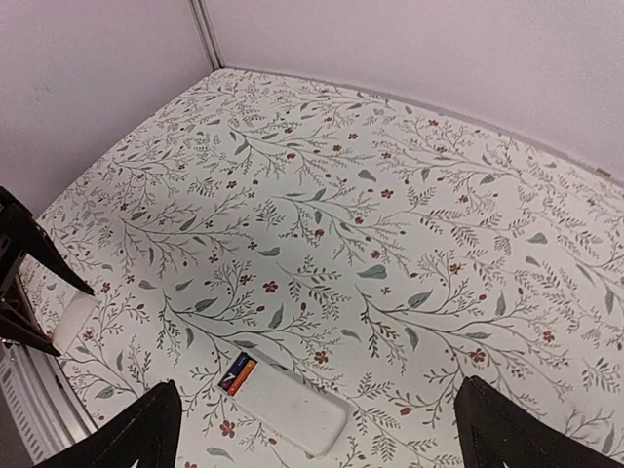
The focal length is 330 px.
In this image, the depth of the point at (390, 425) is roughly 27.3 cm.
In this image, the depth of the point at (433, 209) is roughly 42.1 cm.
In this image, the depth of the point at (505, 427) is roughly 6.4 cm.
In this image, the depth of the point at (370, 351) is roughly 32.2 cm.
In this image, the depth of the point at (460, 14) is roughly 42.1 cm.
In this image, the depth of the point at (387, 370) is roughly 30.7 cm.
